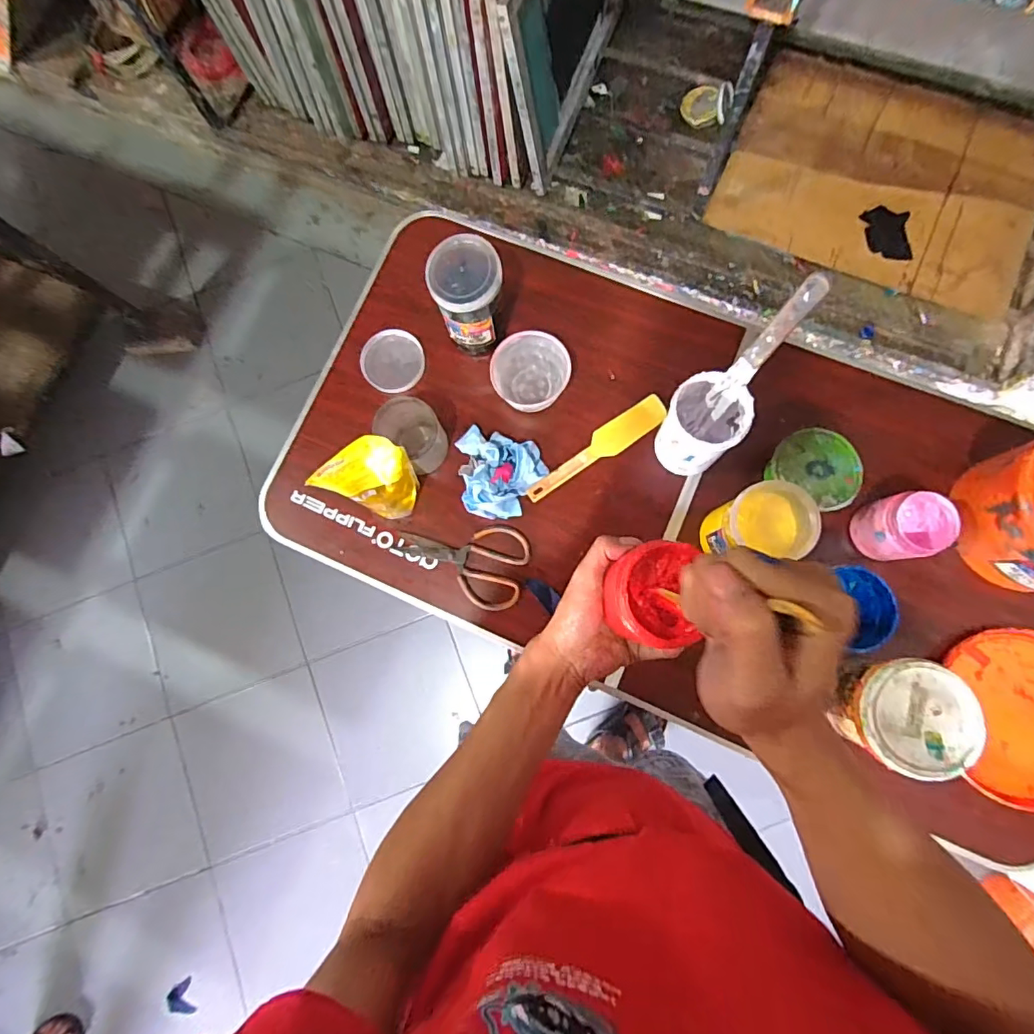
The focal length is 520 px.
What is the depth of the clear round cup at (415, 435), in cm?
77.0
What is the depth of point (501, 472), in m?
0.739
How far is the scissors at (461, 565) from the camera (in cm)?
78.1
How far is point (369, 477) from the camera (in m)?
0.676
